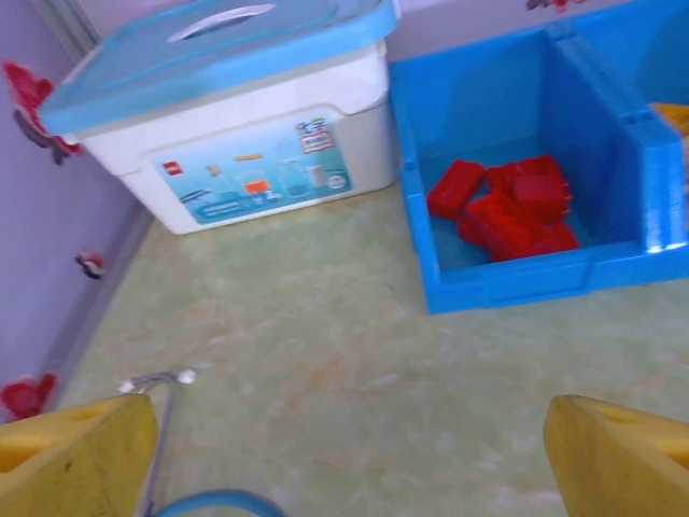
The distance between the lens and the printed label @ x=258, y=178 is 43.2 cm.
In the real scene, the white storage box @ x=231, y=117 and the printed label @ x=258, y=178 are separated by 7.3 cm, point to point.
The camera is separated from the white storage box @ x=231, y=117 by 37.5 cm.
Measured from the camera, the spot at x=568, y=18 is 36.8 cm away.
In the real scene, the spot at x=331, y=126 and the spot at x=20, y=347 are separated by 38.9 cm, point to point.
